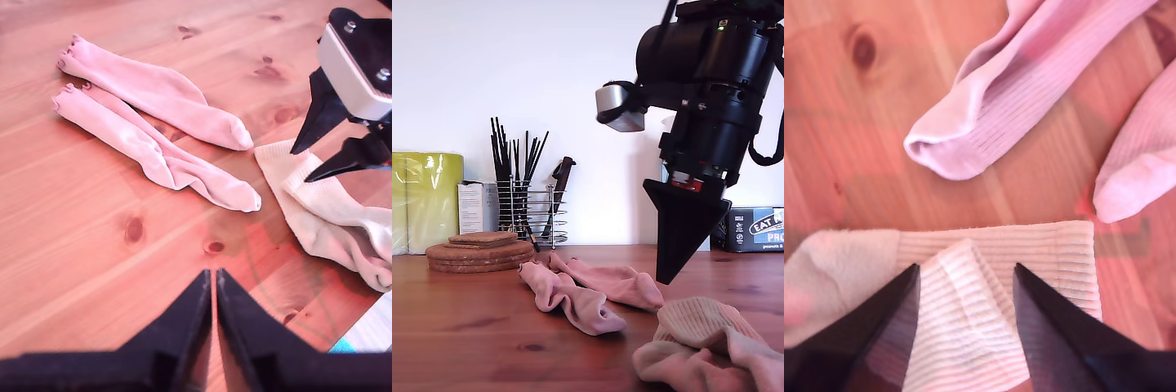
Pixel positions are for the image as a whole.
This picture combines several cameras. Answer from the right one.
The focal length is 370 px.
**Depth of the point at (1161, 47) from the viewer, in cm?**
18.2 cm

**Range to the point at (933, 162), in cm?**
16.0 cm

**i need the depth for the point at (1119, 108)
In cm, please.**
18.3 cm

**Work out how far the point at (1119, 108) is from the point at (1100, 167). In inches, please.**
1.2 in

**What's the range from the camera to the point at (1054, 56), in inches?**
6.5 in

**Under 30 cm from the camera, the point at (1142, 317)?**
Yes

